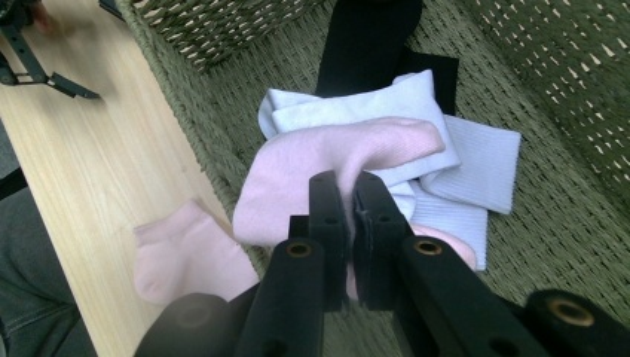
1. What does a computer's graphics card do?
It processes and produces the images shown on the screen.
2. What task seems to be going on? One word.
Sorting
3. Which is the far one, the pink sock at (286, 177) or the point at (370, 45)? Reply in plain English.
The point at (370, 45).
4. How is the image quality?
Slightly soft and grainy, but clear enough.
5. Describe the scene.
A black gripper holds a pink sock over a green woven basket containing light blue and black fabric items. Another pink sock lies on the light wooden surface beside the basket. Part of another black mechanical device is visible at the top left, and dark grey fabric is at the left edge.
